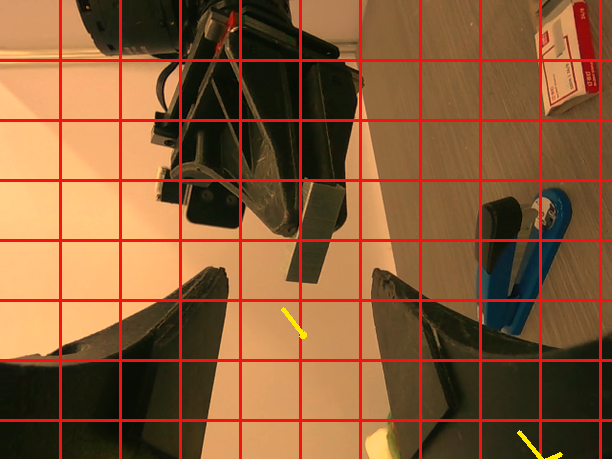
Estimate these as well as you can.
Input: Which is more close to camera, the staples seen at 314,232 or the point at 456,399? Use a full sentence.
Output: Measured from the camera, the closer of the staples seen at 314,232 and the point at 456,399 is the point at 456,399.
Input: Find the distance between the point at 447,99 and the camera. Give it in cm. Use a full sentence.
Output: By my estimate, the point at 447,99 is 46.0cm from the camera.
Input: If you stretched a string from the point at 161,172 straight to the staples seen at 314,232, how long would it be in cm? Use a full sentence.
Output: The distance from the point at 161,172 to the staples seen at 314,232 is 18.1cm.
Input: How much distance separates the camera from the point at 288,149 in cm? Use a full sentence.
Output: By my estimate, the point at 288,149 is 13.5cm from the camera.
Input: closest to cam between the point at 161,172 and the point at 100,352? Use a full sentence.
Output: Of the two, the point at 161,172 and the point at 100,352, the one nearest the camera is the point at 100,352.
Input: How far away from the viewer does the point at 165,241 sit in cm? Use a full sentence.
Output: The camera sees the point at 165,241 at a depth of 75.2cm.
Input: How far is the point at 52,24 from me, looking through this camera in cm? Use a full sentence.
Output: The distance between the lens and the point at 52,24 is 76.5cm.
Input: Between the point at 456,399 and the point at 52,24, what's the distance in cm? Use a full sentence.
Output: The estimated distance from the point at 52,24 to the point at 456,399 is 99.9cm.
